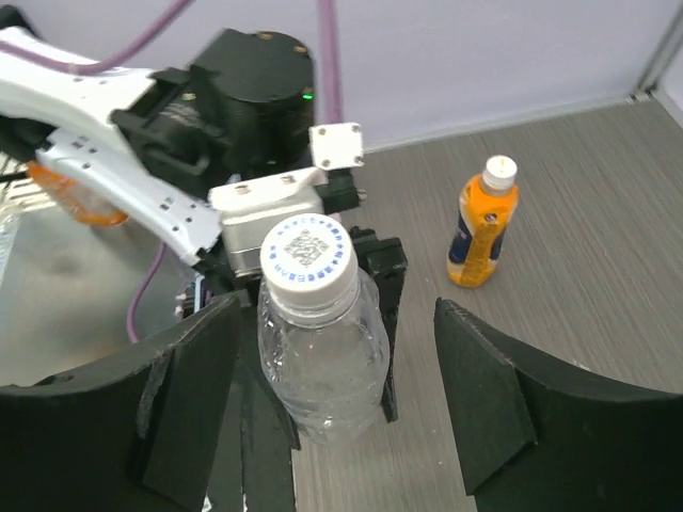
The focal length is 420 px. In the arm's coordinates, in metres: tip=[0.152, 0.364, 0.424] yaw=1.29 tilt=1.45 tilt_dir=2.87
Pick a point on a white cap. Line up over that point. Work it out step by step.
White cap: at (310, 261)
Spot straight below the gripper: (335, 305)
Offset right in the image ≈ -0.004 m
Offset up in the image ≈ 0.000 m
Image right, in the arm's axes = (cos(yaw), sin(yaw)) = (cos(1.29), sin(1.29)) = (0.277, 0.961)
Image up, in the arm's axes = (-sin(yaw), cos(yaw)) = (-0.961, 0.277)
Move = offset right · image right + offset up · image up = -0.004 · (0.277, 0.961) + 0.000 · (-0.961, 0.277) = (-0.001, -0.004) m
New position = tip + move = (0.152, 0.364) + (-0.001, -0.004) = (0.151, 0.360) m
Length of the move = √((-0.001)² + (-0.004)²) = 0.004 m
Lined up before moving (within 0.02 m)? 0.004 < 0.02, so yes
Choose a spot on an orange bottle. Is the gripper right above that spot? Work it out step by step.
Orange bottle: at (489, 196)
Spot straight below the gripper: (335, 305)
Offset right in the image ≈ 0.133 m
Offset up in the image ≈ 0.221 m
Image right, in the arm's axes = (cos(yaw), sin(yaw)) = (cos(1.29), sin(1.29)) = (0.277, 0.961)
Image up, in the arm's axes = (-sin(yaw), cos(yaw)) = (-0.961, 0.277)
Move = offset right · image right + offset up · image up = 0.133 · (0.277, 0.961) + 0.221 · (-0.961, 0.277) = (-0.176, 0.189) m
New position = tip + move = (0.152, 0.364) + (-0.176, 0.189) = (-0.024, 0.553) m
Length of the move = √((-0.176)² + 0.189²) = 0.258 m
Lined up (within 0.02 m)? 0.258 ≥ 0.02, so no
